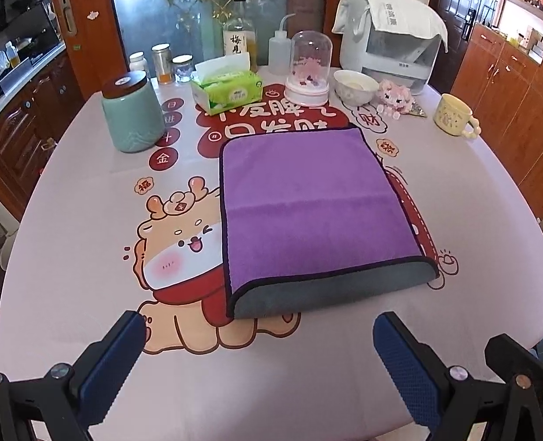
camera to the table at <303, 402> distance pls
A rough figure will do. 0.25 meters
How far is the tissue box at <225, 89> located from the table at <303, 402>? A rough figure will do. 0.55 meters
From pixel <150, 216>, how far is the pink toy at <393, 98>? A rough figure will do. 0.58 meters
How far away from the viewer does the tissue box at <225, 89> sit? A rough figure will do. 0.51 meters
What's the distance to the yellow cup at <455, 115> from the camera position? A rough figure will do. 0.53 meters
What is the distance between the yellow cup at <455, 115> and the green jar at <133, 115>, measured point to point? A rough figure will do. 0.72 meters
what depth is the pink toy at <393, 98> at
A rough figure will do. 0.56 meters
